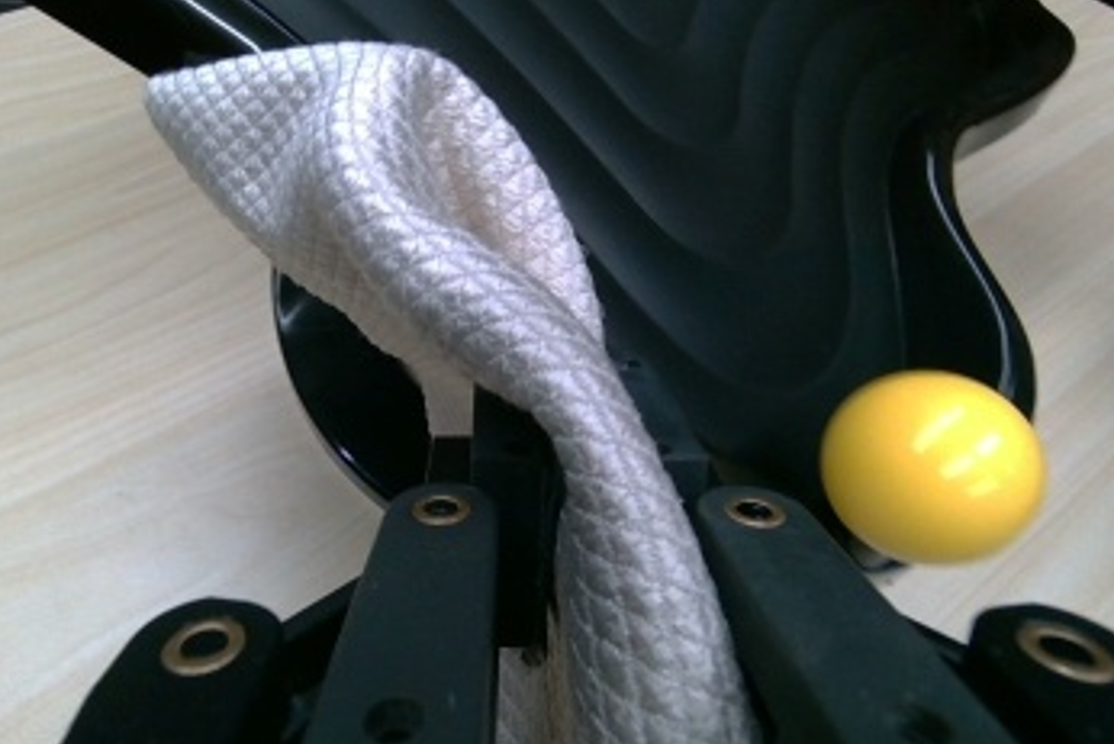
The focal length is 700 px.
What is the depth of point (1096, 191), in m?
0.359
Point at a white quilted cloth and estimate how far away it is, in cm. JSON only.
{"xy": [494, 352], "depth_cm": 8.0}
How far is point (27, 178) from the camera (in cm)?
32.7
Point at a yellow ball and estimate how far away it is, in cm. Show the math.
Location: (932, 465)
Opposite edges: (932, 372), (932, 565)
Span in pixels = 565 - 372 = 193 px
Real span ≈ 3.1 cm
Depth = focal length × real span / span in pixels = 700 × 3.1 / 193 = 11.2 cm
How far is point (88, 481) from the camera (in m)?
0.247
